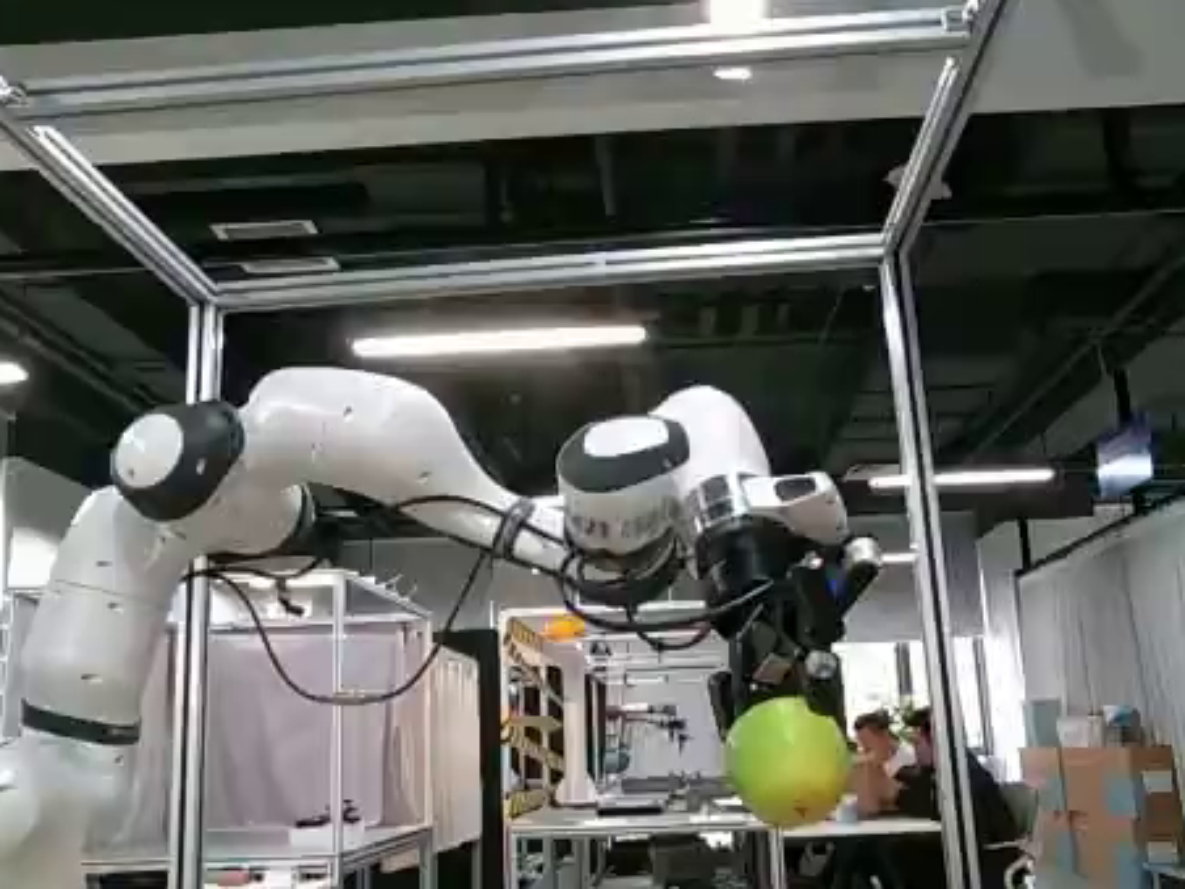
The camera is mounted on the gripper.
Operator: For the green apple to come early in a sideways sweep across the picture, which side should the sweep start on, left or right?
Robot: right
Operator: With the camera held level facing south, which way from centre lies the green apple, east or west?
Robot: west
